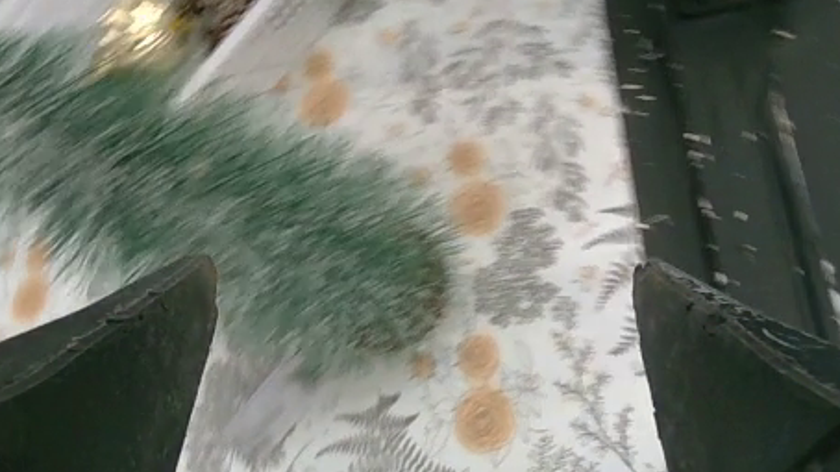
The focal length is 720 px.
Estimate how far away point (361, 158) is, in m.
0.57
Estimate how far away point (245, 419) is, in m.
0.52
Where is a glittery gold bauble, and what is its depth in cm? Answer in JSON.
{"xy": [145, 34], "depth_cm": 62.0}
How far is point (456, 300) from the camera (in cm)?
49.9
